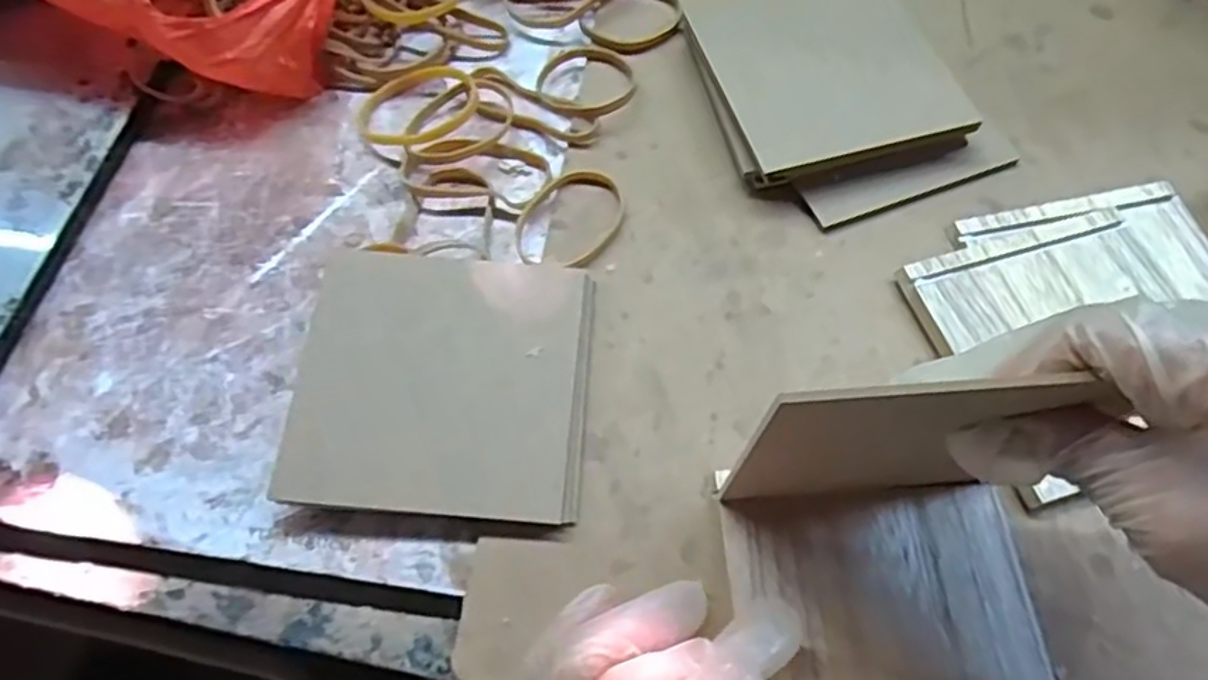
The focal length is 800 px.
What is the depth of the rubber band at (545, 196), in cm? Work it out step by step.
Edges: (516, 219), (624, 218)
True size: about 4.8 cm
Size in pixels = sqrt((624 - 516)^2 + (219 - 218)^2) = 108 px
Depth = focal length * true size / size in pixels = 800 * 4.8 / 108 = 35.6 cm
